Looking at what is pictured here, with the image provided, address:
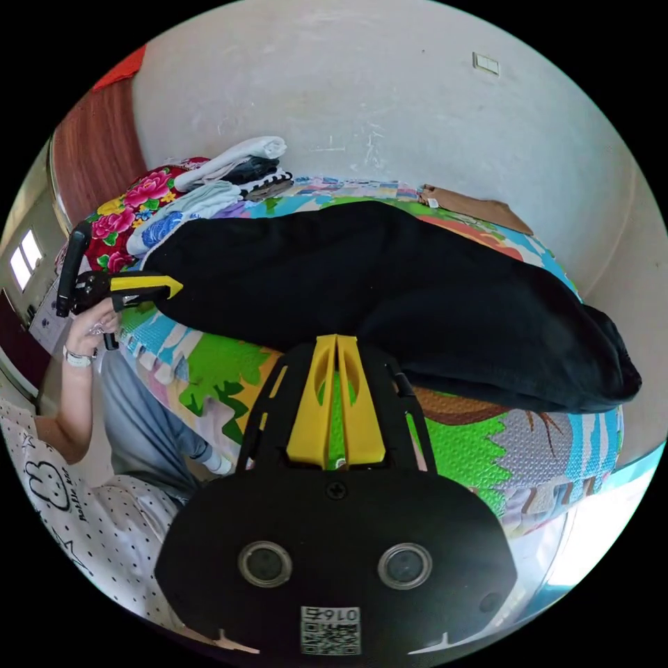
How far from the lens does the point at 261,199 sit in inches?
26.86

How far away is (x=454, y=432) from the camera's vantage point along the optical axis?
0.16m

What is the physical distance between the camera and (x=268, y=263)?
32.5 cm

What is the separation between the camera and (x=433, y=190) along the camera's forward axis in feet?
2.39

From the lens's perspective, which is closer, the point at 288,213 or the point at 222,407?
the point at 222,407

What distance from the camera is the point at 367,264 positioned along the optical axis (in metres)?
0.30

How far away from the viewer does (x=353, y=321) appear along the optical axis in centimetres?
24.0

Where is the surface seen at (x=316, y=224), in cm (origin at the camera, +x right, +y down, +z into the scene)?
(-4.5, -25.0, 38.7)

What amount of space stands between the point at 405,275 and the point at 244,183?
798 mm

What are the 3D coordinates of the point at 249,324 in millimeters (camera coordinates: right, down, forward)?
(-121, -19, 255)

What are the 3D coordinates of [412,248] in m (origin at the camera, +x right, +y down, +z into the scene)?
(0.136, -0.161, 0.315)

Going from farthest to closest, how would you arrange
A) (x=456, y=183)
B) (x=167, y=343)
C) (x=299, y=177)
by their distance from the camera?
(x=299, y=177)
(x=456, y=183)
(x=167, y=343)

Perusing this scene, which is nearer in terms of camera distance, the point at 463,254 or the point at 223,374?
the point at 223,374

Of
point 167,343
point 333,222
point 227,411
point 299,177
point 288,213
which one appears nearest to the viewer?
point 227,411

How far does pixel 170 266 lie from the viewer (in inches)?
13.40

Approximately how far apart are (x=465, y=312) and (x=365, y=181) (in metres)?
0.97

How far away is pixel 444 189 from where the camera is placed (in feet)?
2.38

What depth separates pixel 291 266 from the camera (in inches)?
12.14

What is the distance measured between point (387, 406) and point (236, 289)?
303 millimetres

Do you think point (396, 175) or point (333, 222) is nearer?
point (333, 222)

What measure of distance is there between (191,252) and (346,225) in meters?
0.36

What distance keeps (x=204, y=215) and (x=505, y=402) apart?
838 millimetres

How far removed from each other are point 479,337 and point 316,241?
12.83 inches
